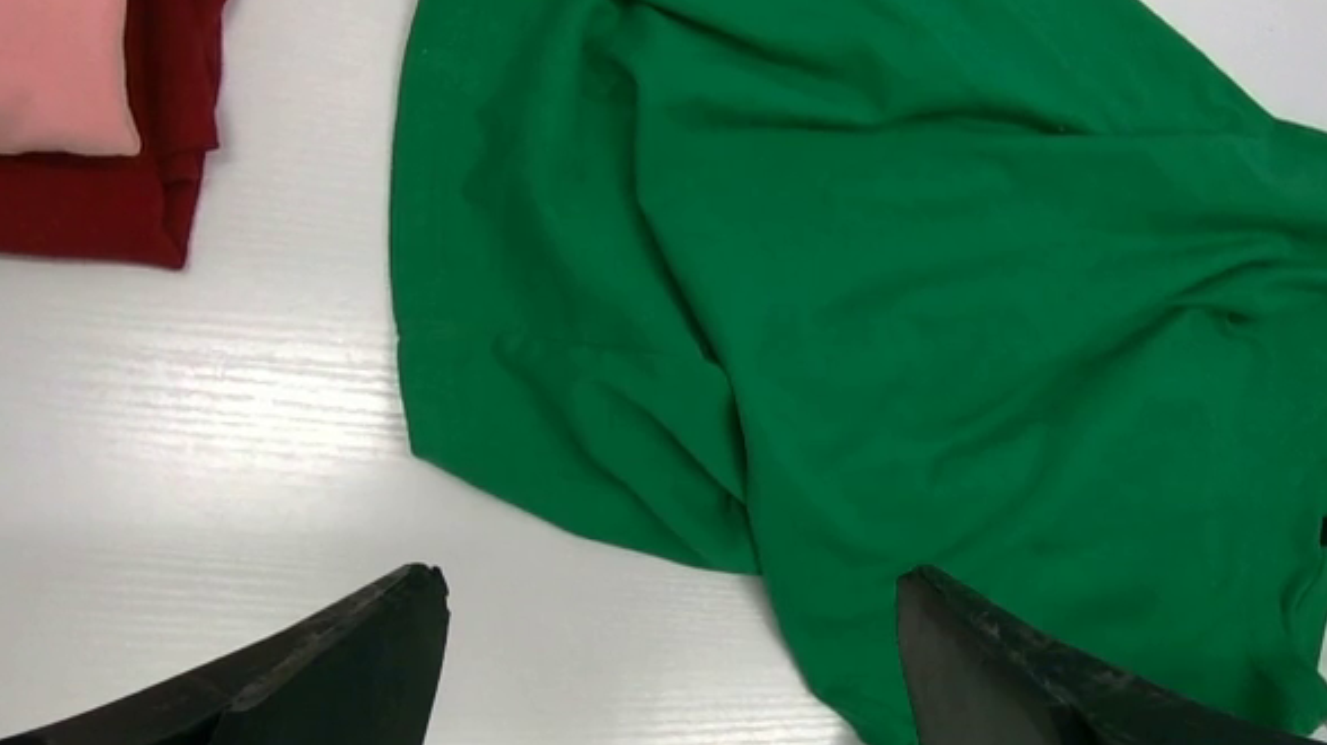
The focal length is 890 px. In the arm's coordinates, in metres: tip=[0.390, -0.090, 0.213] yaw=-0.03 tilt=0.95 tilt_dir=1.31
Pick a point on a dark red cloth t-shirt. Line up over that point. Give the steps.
Dark red cloth t-shirt: at (46, 206)
Going straight down, the gripper lands at: (535, 534)
Offset right in the picture ~ -0.155 m
Offset up in the picture ~ 0.105 m
Picture right, in the arm's axes = (cos(yaw), sin(yaw)) = (cos(-0.03), sin(-0.03)) = (1.000, -0.030)
Picture up, in the arm's axes = (-sin(yaw), cos(yaw)) = (0.030, 1.000)
Move = offset right * picture right + offset up * picture up = -0.155 * (1.000, -0.030) + 0.105 * (0.030, 1.000) = (-0.152, 0.110) m
Target = tip + move = (0.390, -0.090) + (-0.152, 0.110) = (0.238, 0.020) m
Length of the move = sqrt((-0.152)**2 + 0.110**2) = 0.188 m
Lined up before moving (within 0.02 m)? 0.188 >= 0.02, so no
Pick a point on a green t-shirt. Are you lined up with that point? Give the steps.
Green t-shirt: at (838, 258)
Going straight down, the gripper lands at: (535, 534)
Offset right in the picture ~ 0.122 m
Offset up in the picture ~ 0.112 m
Picture right, in the arm's axes = (cos(yaw), sin(yaw)) = (cos(-0.03), sin(-0.03)) = (1.000, -0.030)
Picture up, in the arm's axes = (-sin(yaw), cos(yaw)) = (0.030, 1.000)
Move = offset right * picture right + offset up * picture up = 0.122 * (1.000, -0.030) + 0.112 * (0.030, 1.000) = (0.125, 0.108) m
Target = tip + move = (0.390, -0.090) + (0.125, 0.108) = (0.515, 0.018) m
Length of the move = sqrt(0.125**2 + 0.108**2) = 0.165 m
Lined up (within 0.02 m)? 0.165 >= 0.02, so no
